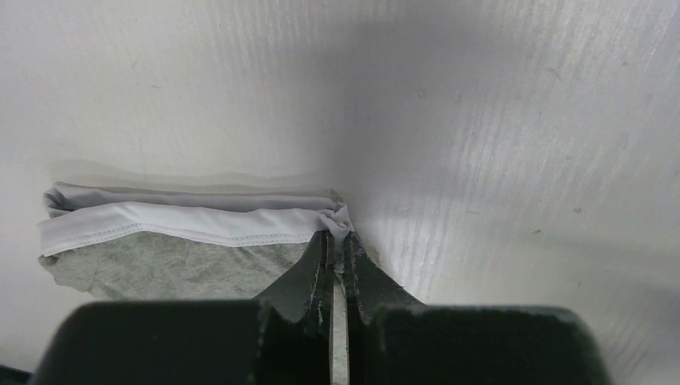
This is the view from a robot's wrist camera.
What distance is the spot at (x=158, y=131) from the camera at?
Answer:
About 16.0 centimetres
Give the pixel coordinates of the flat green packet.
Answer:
Not found
How far is the white waistband located at (x=192, y=224) located from the spot at (x=108, y=176)?
Answer:
About 5.5 centimetres
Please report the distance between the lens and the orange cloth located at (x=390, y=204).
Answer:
Orange cloth not found
need distance the spot at (x=31, y=283) to the spot at (x=499, y=285)
Answer:
About 31.7 centimetres
